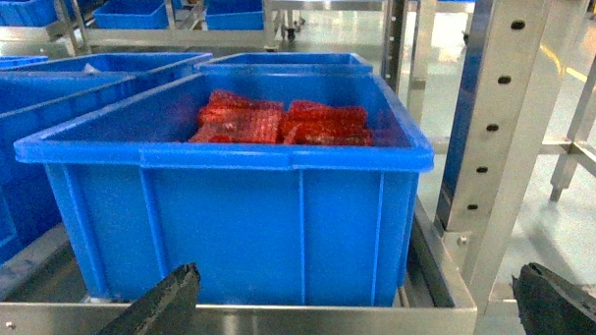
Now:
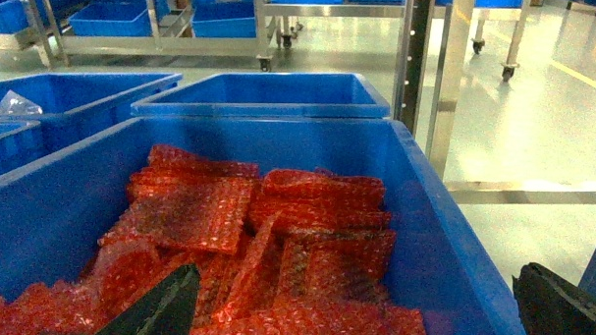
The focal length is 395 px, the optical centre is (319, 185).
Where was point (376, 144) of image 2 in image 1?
[363, 91]
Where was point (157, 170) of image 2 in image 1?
[217, 105]
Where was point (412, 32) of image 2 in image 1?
[393, 18]
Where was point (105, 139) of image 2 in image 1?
[187, 81]
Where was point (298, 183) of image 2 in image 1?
[311, 108]
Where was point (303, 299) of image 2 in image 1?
hidden
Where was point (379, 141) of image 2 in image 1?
[364, 89]
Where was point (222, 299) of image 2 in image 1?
hidden
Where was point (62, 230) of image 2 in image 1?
[171, 129]
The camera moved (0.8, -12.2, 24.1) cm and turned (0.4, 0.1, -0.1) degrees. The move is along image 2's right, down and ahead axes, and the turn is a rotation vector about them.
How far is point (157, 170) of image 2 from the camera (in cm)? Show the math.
Same point in image 1: (217, 105)
Lens distortion: small
Corrected for the turn = (217, 105) rotated by (-0.4, -0.1, 0.1) degrees = (217, 108)
Disparity in y = 108 - 170 = -62 px
Pixels from centre = 108 - 185 = -77 px
Depth = (focal length * move down - pixels from centre * move ahead) / disparity = (395 * (-12.2) - (-77) * 24.1) / (-62) = (-4819 - (-1855.7)) / (-62) = -2963.3 / (-62) = 47.8 cm
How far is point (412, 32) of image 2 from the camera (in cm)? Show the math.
Same point in image 1: (393, 18)
Lens distortion: small
Corrected for the turn = (393, 18) rotated by (-0.4, -0.1, 0.1) degrees = (392, 21)
Disparity in x = 392 - 412 = -20 px
Pixels from centre = 392 - 319 = 73 px
Depth = (focal length * move right - pixels from centre * move ahead) / disparity = (395 * 0.8 - 73 * 24.1) / (-20) = (316 - 1759.3) / (-20) = -1443.3 / (-20) = 72.2 cm
